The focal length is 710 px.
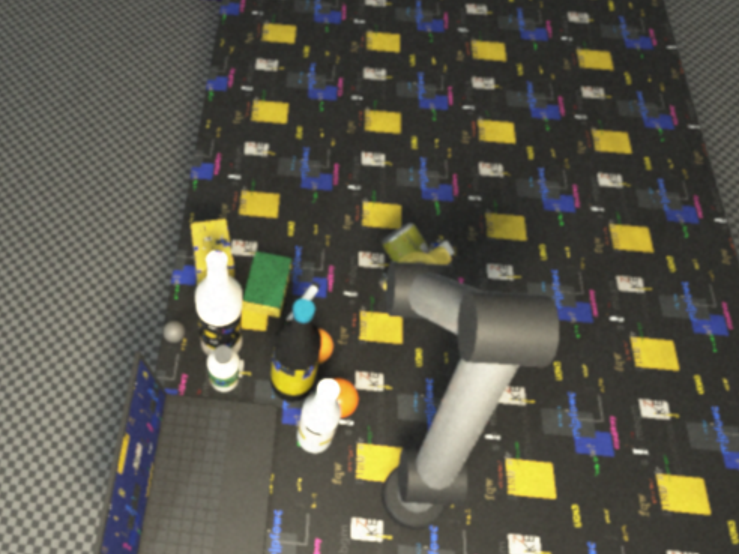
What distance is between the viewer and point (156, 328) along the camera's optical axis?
200.2cm

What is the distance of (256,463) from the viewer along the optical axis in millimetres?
1202

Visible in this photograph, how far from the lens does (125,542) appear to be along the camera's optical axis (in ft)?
3.400

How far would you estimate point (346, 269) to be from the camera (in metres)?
1.425

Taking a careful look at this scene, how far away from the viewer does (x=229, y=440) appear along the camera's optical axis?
1.212 m

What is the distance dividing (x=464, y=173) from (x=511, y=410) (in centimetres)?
52.6

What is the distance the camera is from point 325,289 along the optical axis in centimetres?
139.6

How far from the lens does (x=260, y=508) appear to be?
1.168 meters

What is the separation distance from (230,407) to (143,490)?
205 mm

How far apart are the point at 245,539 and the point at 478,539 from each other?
378 millimetres

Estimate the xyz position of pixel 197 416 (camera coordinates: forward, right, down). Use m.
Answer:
(1.222, -0.299, 0.244)

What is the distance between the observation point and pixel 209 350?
1.266 meters

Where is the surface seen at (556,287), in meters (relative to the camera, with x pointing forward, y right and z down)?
(1.479, 0.360, 0.020)

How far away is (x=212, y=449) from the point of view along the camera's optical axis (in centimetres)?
119.8

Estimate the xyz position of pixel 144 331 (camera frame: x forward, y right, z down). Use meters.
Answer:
(1.992, -0.644, 0.158)

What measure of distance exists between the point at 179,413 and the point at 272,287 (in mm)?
288

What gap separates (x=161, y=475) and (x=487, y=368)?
0.624 m
